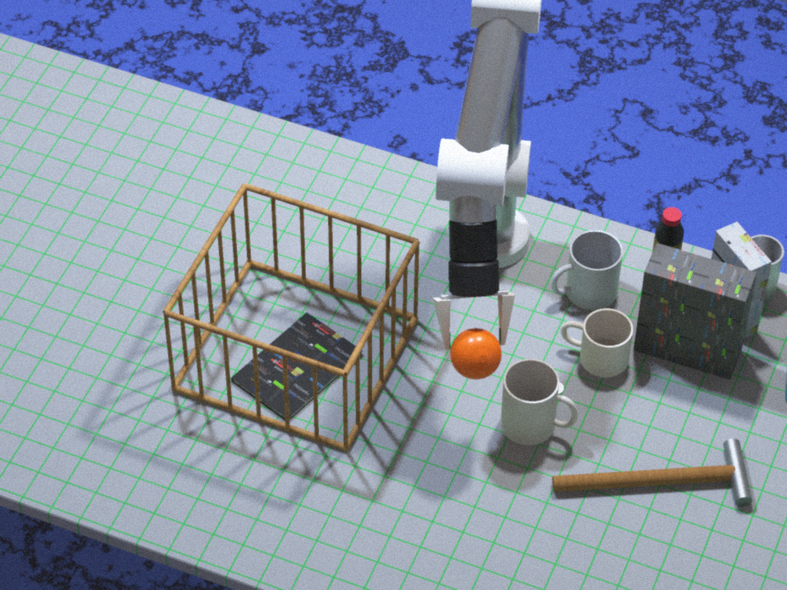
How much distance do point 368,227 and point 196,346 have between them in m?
0.334

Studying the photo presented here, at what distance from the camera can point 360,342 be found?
11.576ft

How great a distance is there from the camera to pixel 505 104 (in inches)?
136.24

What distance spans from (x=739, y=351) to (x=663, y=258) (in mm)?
230

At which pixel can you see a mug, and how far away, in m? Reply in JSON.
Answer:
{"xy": [602, 342], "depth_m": 3.783}

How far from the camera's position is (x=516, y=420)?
3615 millimetres

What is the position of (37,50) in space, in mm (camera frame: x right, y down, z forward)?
(-642, -441, 4204)

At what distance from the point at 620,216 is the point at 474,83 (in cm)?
164.4

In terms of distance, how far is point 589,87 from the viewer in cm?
529.8

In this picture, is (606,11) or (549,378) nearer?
(549,378)

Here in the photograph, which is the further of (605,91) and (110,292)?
(605,91)

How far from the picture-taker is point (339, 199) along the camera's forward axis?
3.981 m

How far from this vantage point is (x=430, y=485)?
3606 millimetres

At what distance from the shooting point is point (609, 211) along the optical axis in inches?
199.17

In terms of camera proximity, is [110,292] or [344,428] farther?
[110,292]

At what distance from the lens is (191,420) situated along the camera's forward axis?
3.681m

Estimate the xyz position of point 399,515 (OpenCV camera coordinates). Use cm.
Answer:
(0.9, 33.8, 357.0)

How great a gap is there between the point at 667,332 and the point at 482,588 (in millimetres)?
535
